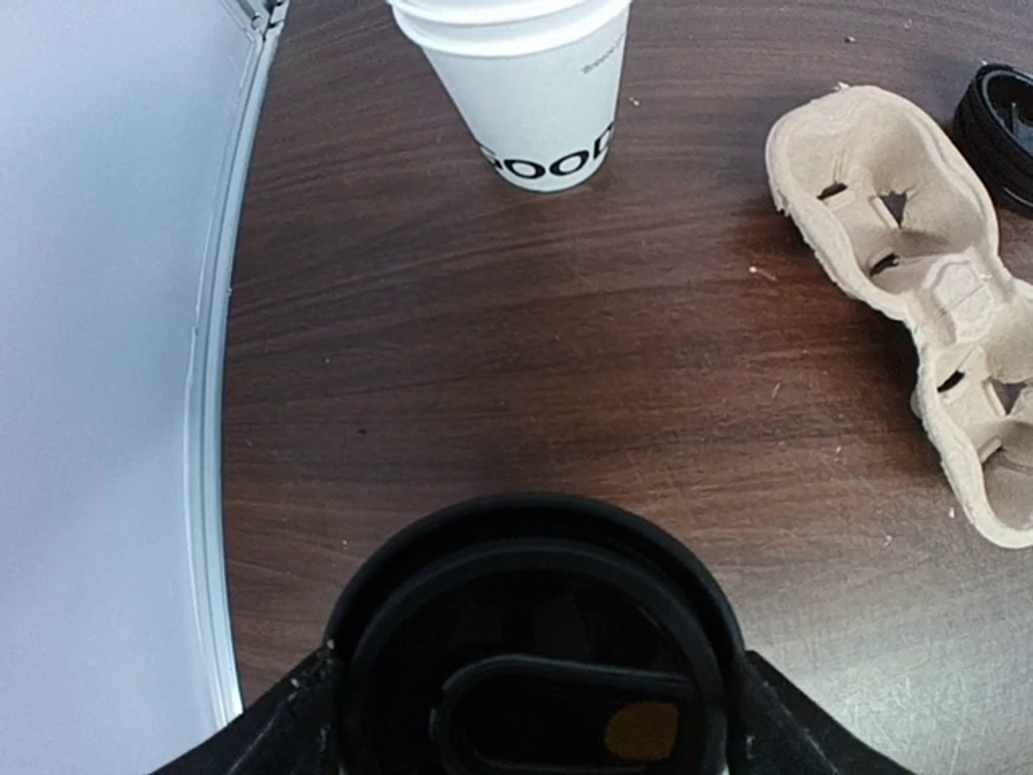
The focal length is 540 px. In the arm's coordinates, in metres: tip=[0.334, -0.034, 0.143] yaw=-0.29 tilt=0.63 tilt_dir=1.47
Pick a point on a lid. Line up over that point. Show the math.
Lid: pixel (131, 105)
Where the gripper would land: (536, 685)
Gap right in the picture ≈ -0.250 m
Gap up in the picture ≈ 0.251 m
Picture right, in the arm's axes = (cos(yaw), sin(yaw)) = (cos(-0.29), sin(-0.29)) = (0.958, -0.286)
Picture up, in the arm's axes = (-sin(yaw), cos(yaw)) = (0.286, 0.958)
Move = gap right × picture right + gap up × picture up = -0.250 × (0.958, -0.286) + 0.251 × (0.286, 0.958) = (-0.168, 0.312) m
Goal = tip + move = (0.334, -0.034) + (-0.168, 0.312) = (0.166, 0.278) m
Length of the move = √((-0.168)² + 0.312²) = 0.354 m
Lined up already (within 0.02 m)? 0.354 ≥ 0.02, so no
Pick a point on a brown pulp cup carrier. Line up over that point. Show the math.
Brown pulp cup carrier: pixel (891, 209)
Where the gripper would land: (536, 685)
Gap right in the picture ≈ 0.173 m
Gap up in the picture ≈ 0.181 m
Picture right, in the arm's axes = (cos(yaw), sin(yaw)) = (cos(-0.29), sin(-0.29)) = (0.958, -0.286)
Picture up, in the arm's axes = (-sin(yaw), cos(yaw)) = (0.286, 0.958)
Move = gap right × picture right + gap up × picture up = 0.173 × (0.958, -0.286) + 0.181 × (0.286, 0.958) = (0.217, 0.124) m
Goal = tip + move = (0.334, -0.034) + (0.217, 0.124) = (0.551, 0.090) m
Length of the move = √(0.217² + 0.124²) = 0.250 m
Lined up already (within 0.02 m)? 0.250 ≥ 0.02, so no
